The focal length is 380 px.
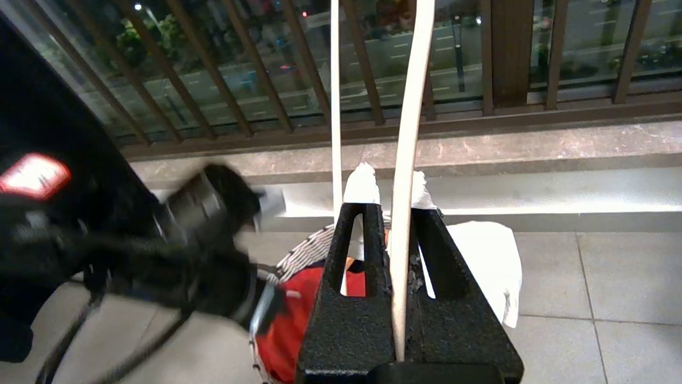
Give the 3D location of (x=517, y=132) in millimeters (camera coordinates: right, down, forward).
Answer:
(391, -132, 839)

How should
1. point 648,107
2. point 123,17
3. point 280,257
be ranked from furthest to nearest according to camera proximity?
point 280,257 > point 123,17 > point 648,107

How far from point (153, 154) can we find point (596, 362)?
127.0cm

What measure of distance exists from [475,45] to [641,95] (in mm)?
336

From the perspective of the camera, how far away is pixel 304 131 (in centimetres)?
101.7

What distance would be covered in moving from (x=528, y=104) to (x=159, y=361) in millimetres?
1143

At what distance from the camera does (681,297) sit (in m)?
0.745

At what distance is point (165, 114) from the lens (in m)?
1.137

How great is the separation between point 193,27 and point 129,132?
0.508 m

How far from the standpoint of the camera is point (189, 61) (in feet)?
3.186

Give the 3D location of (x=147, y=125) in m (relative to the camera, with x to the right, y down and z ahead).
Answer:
(-0.593, -0.205, 1.197)

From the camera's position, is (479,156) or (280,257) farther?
(280,257)

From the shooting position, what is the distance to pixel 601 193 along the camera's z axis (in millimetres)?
832

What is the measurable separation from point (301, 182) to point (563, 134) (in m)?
0.616

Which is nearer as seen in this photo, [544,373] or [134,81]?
[544,373]

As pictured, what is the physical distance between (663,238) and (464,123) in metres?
0.506

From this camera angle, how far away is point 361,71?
0.874m

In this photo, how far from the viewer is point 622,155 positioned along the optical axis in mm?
721

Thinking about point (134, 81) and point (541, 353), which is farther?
point (134, 81)

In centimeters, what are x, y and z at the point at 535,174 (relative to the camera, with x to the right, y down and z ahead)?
(43.8, -3.9, 85.6)

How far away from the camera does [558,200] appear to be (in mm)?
878

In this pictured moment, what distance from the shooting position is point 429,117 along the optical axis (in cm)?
89.7

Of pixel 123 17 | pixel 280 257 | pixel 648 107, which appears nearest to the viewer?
pixel 648 107
